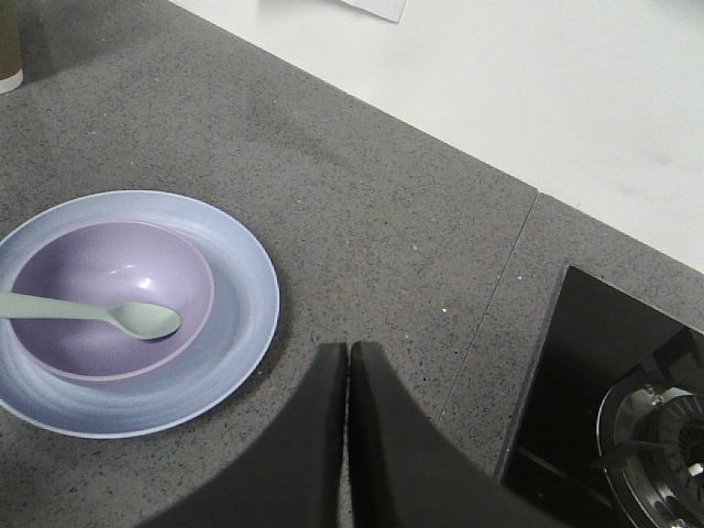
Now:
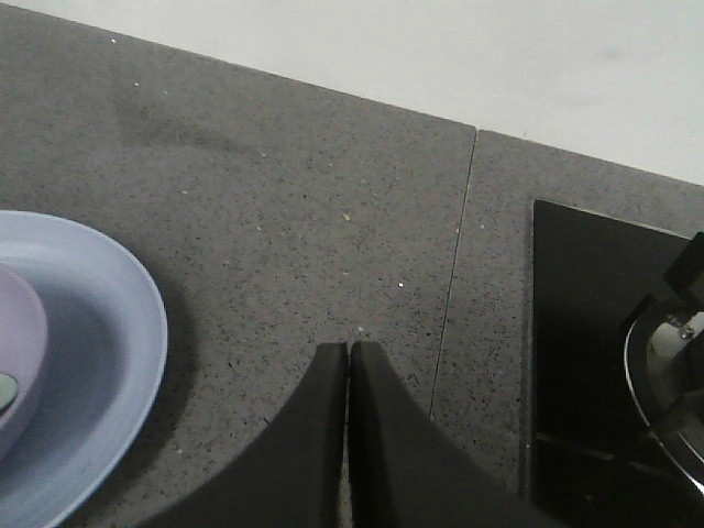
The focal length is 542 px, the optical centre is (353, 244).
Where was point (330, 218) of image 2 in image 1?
[402, 245]
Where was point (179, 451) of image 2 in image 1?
[272, 388]
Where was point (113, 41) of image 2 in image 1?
[262, 59]
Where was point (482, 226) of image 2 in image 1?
[520, 277]
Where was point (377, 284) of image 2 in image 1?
[427, 305]
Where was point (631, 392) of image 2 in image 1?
[597, 433]
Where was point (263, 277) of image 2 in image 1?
[344, 281]
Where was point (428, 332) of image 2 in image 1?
[456, 351]
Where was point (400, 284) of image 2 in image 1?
[444, 309]
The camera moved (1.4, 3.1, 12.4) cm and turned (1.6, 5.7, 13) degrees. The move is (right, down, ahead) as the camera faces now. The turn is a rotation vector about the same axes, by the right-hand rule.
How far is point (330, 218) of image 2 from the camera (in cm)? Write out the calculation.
In image 1: (402, 245)
Lens distortion: small
Without the rotation = (402, 245) rotated by (-1.6, -5.7, -13) degrees = (349, 255)
Disparity in y = 255 − 218 = 37 px
Pixels from centre = 255 − 244 = 11 px
Depth = (focal length × move down − pixels from centre × move ahead) / disparity = (542 × 3.1 − 11 × 12.4) / 37 = (1680.2 − 136.4) / 37 = 1543.8 / 37 = 41.7 cm
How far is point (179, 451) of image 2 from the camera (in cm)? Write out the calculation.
In image 1: (272, 388)
Lens distortion: small
Without the rotation = (272, 388) rotated by (-1.6, -5.7, -13) degrees = (253, 428)
Disparity in x = 253 − 179 = 74 px
Pixels from centre = 253 − 353 = -100 px
Depth = (focal length × move right − pixels from centre × move ahead) / disparity = (542 × 1.4 − (-100) × 12.4) / 74 = (758.8 − (-1240)) / 74 = 1998.8 / 74 = 27.0 cm
